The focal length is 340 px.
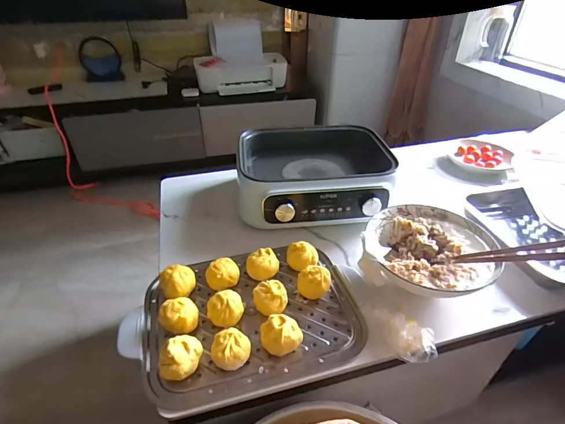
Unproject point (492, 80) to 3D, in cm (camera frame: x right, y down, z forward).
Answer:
(77.4, -48.2, 125.3)

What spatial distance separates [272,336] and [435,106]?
1504mm

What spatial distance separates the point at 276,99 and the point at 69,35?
3.185 feet

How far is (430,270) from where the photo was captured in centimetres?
50.8

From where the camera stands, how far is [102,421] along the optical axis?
0.799 metres

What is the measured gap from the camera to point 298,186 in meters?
0.632

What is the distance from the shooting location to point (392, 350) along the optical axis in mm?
466

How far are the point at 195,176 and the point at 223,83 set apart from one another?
2.846ft

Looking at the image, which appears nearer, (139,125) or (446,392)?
(446,392)

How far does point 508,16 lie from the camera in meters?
1.241

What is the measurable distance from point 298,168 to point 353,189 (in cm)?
17.6

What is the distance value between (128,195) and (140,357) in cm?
134.2

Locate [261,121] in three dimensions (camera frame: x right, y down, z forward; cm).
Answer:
(-10.1, -44.4, 166.9)

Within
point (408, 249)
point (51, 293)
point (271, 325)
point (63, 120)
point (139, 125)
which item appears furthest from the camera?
point (139, 125)

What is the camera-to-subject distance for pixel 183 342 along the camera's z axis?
0.436 m

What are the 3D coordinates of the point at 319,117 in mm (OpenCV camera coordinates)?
(185, -476, 1715)

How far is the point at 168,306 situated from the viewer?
479mm

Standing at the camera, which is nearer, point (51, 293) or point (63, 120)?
point (51, 293)

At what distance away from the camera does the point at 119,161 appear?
158.7 centimetres

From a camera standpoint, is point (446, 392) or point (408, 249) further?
point (446, 392)

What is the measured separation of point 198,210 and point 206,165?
1001 mm

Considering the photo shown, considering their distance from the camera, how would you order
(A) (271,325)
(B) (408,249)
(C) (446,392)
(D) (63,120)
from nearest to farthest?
1. (A) (271,325)
2. (B) (408,249)
3. (C) (446,392)
4. (D) (63,120)

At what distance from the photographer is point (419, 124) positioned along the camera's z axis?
5.459 feet
